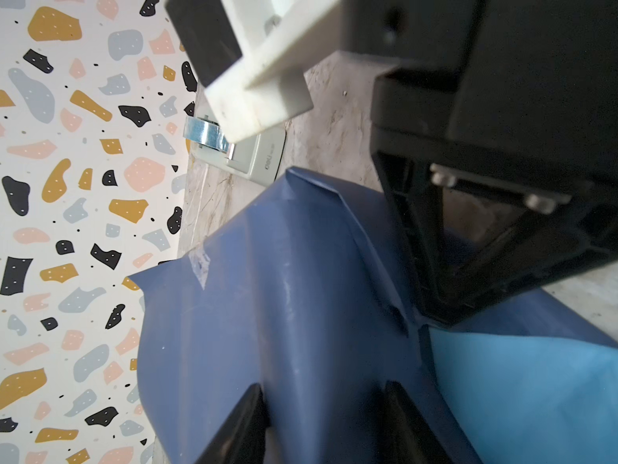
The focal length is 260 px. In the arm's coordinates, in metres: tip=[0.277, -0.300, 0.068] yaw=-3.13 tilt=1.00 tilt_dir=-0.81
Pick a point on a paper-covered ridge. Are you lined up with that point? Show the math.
Paper-covered ridge: pixel (281, 308)
Where the gripper would land if it went straight down: (326, 404)
Gap right in the image ≈ 0.006 m (measured parallel to the ground, though from here the point appears left of the landing spot)
Gap up in the image ≈ 0.031 m
Image right, in the arm's axes = (cos(yaw), sin(yaw)) = (cos(-3.13), sin(-3.13)) = (-1.000, -0.012)
Image up, in the arm's axes = (-sin(yaw), cos(yaw)) = (0.012, -1.000)
Move = gap right · image right + gap up · image up = 0.006 · (-1.000, -0.012) + 0.031 · (0.012, -1.000) = (-0.006, -0.031) m
Target = tip + move = (0.277, -0.300) + (-0.006, -0.031) = (0.271, -0.331) m
Length of the move = √((-0.006)² + (-0.031)²) = 0.032 m
Lined up (within 0.02 m)? 0.032 ≥ 0.02, so no
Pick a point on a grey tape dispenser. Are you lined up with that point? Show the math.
Grey tape dispenser: pixel (250, 158)
Where the gripper would land if it went straight down: (326, 404)
Gap right in the image ≈ -0.124 m
Gap up in the image ≈ 0.150 m
Image right, in the arm's axes = (cos(yaw), sin(yaw)) = (cos(-3.13), sin(-3.13)) = (-1.000, -0.012)
Image up, in the arm's axes = (-sin(yaw), cos(yaw)) = (0.012, -1.000)
Move = gap right · image right + gap up · image up = -0.124 · (-1.000, -0.012) + 0.150 · (0.012, -1.000) = (0.126, -0.149) m
Target = tip + move = (0.277, -0.300) + (0.126, -0.149) = (0.403, -0.449) m
Length of the move = √(0.126² + (-0.149)²) = 0.195 m
Lined up (within 0.02 m)? 0.195 ≥ 0.02, so no
